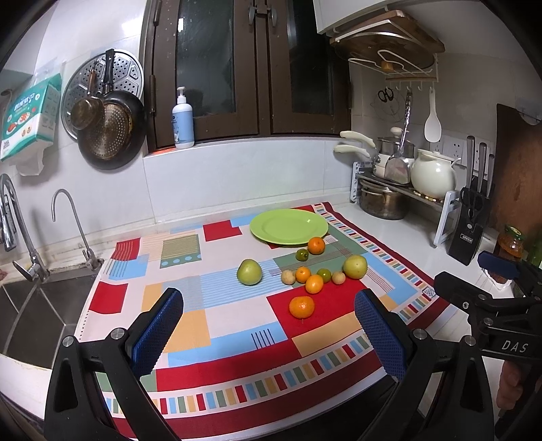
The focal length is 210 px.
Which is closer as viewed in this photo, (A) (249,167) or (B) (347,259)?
(B) (347,259)

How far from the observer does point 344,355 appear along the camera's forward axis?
0.807 feet

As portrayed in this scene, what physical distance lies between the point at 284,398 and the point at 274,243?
38.1cm

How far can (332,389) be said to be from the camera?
200 millimetres

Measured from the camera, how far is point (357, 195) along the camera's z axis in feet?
2.52

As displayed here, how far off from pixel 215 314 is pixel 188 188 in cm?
39.5

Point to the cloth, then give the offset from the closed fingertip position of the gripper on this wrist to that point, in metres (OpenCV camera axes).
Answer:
[190,325], offset (-0.130, 0.124, 0.173)

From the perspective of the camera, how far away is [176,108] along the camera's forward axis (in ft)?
1.54

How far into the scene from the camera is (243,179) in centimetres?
62.9

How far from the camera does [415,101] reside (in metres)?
0.48

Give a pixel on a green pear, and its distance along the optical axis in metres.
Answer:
[249,272], 0.377 metres

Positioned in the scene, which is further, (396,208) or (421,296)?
(396,208)

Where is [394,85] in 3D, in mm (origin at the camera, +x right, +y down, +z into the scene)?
(466, -536, 525)

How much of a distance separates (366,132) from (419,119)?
235 mm

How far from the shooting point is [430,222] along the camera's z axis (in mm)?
618

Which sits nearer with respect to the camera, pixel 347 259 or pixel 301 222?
pixel 347 259

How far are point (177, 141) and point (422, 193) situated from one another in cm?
73.3

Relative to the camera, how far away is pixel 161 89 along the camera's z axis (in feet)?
1.54

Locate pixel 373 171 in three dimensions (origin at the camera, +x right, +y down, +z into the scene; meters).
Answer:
(0.380, -0.211, 0.665)

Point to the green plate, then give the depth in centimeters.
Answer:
(289, 225), 61.7 centimeters
